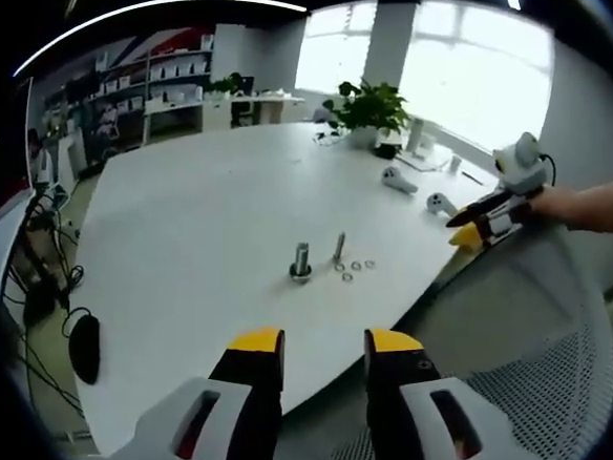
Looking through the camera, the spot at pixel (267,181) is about 0.616 m away.
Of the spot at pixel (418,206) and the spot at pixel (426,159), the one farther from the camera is the spot at pixel (426,159).
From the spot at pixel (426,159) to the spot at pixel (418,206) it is 0.701 m.
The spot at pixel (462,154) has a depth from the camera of 1.949 m.
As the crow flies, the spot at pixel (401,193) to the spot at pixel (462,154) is 2.052 m.
